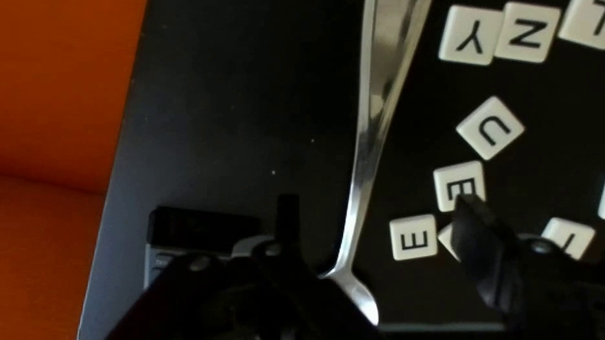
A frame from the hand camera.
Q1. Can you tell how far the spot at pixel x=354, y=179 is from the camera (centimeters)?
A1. 18.3 centimeters

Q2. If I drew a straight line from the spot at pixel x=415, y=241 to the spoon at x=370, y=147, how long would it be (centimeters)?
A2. 4.8 centimeters

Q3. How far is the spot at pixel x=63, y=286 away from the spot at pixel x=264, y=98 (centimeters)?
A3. 48.2 centimeters

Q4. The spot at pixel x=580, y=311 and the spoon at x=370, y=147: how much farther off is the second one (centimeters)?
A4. 8.3 centimeters

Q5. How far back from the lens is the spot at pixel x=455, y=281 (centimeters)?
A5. 20.6 centimeters

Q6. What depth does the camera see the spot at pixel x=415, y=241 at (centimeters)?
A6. 19.6 centimeters

